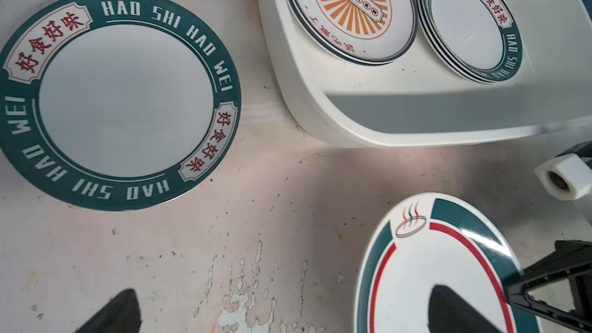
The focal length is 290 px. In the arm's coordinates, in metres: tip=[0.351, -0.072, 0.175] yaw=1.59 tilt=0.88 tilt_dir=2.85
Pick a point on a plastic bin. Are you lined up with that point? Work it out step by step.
Plastic bin: pixel (419, 110)
Spot straight below the gripper: (208, 268)
Error right in the image ≈ 0.245 m
Error up in the image ≈ 0.163 m
Image right, in the arm's axes = (cos(yaw), sin(yaw)) = (cos(1.59), sin(1.59)) = (-0.019, 1.000)
Image up, in the arm's axes = (-sin(yaw), cos(yaw)) = (-1.000, -0.019)
Move = error right × image right + error up × image up = 0.245 × (-0.019, 1.000) + 0.163 × (-1.000, -0.019) = (-0.168, 0.242) m
Target = tip + move = (0.351, -0.072) + (-0.168, 0.242) = (0.183, 0.170) m
Distance to move = √((-0.168)² + 0.242²) = 0.295 m
Lined up (within 0.02 m)? 0.295 ≥ 0.02, so no
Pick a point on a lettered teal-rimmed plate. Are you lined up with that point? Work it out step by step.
Lettered teal-rimmed plate: pixel (114, 102)
Spot straight below the gripper: (208, 268)
Error right in the image ≈ -0.089 m
Error up in the image ≈ 0.124 m
Image right, in the arm's axes = (cos(yaw), sin(yaw)) = (cos(1.59), sin(1.59)) = (-0.019, 1.000)
Image up, in the arm's axes = (-sin(yaw), cos(yaw)) = (-1.000, -0.019)
Move = error right × image right + error up × image up = -0.089 × (-0.019, 1.000) + 0.124 × (-1.000, -0.019) = (-0.122, -0.091) m
Target = tip + move = (0.351, -0.072) + (-0.122, -0.091) = (0.229, -0.163) m
Distance to move = √((-0.122)² + (-0.091)²) = 0.152 m
Lined up (within 0.02 m)? 0.152 ≥ 0.02, so no
